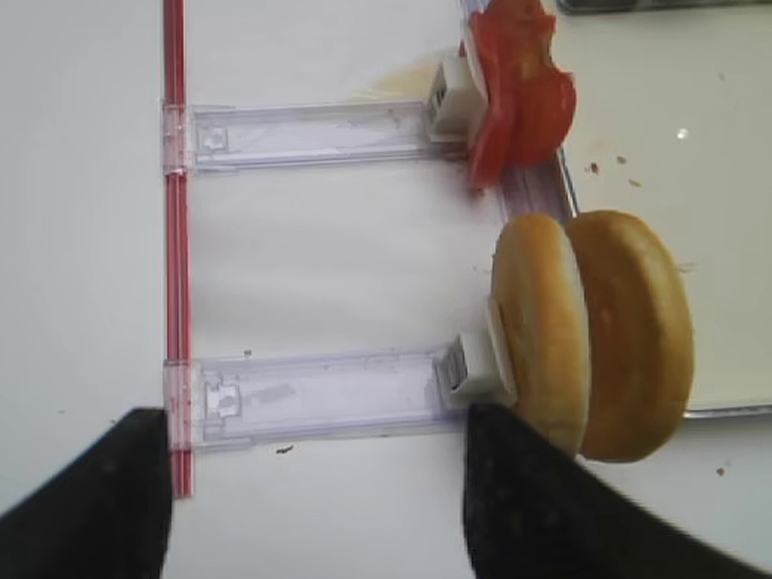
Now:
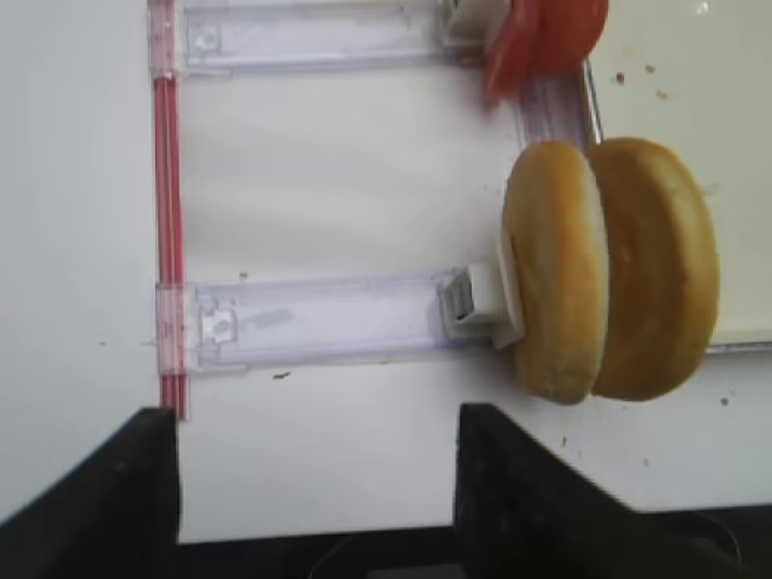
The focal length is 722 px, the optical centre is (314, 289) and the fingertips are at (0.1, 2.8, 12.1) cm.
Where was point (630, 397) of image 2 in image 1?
[623, 458]
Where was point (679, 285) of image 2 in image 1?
[656, 339]
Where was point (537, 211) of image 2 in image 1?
[518, 274]
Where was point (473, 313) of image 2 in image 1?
[467, 379]
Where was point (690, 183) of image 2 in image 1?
[660, 247]
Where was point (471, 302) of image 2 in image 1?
[464, 369]
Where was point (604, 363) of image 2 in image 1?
[591, 416]
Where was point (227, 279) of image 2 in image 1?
[232, 355]
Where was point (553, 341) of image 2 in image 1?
[541, 392]
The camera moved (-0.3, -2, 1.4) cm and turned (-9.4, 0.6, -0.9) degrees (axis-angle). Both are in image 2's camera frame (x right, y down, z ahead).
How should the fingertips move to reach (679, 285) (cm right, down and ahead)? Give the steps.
In image 1: (656, 339)
Lens distortion: small
With the camera's turn undone = (656, 339) rotated by (9.4, -0.6, 0.9) degrees = (647, 226)
Disparity in y = 226 − 285 = -59 px
Pixels from centre = 226 − 289 = -63 px
Depth = (focal length × move down − pixels from centre × move ahead) / disparity = (722 × (-2) − (-63) × 1.4) / (-59) = (-1444 − (-88.2)) / (-59) = -1355.8 / (-59) = 23.0 cm
Right of the camera = (x − centre x) × depth / focal length = (679 − 314) × 23.0 / 722 = 11.6 cm
Down from the camera = (y − centre y) × depth / focal length = (285 − 289) × 23.0 / 722 = -0.1 cm
From the fingertips = (right, down, depth) − fingertips = (11.6, -0.1, 23.0) − (0.1, 2.8, 12.1) = (11.5, -2.9, 10.9) cm
Is that point where the fingertips would close? no
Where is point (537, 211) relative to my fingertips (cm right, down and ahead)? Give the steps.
In image 1: (518, 274)
Lens distortion: small
With the camera's turn undone = (518, 274) rotated by (9.4, -0.6, 0.9) degrees = (514, 157)
Disparity in y = 157 − 211 = -54 px
Pixels from centre = 157 − 289 = -132 px
Depth = (focal length × move down − pixels from centre × move ahead) / disparity = (722 × (-2) − (-132) × 1.4) / (-54) = (-1444 − (-184.8)) / (-54) = -1259.2 / (-54) = 23.3 cm
Right of the camera = (x − centre x) × depth / focal length = (537 − 314) × 23.3 / 722 = 7.2 cm
Down from the camera = (y − centre y) × depth / focal length = (211 − 289) × 23.3 / 722 = -2.5 cm
From the fingertips = (right, down, depth) − fingertips = (7.2, -2.5, 23.3) − (0.1, 2.8, 12.1) = (7.1, -5.3, 11.2) cm
Is that point where the fingertips would close? no
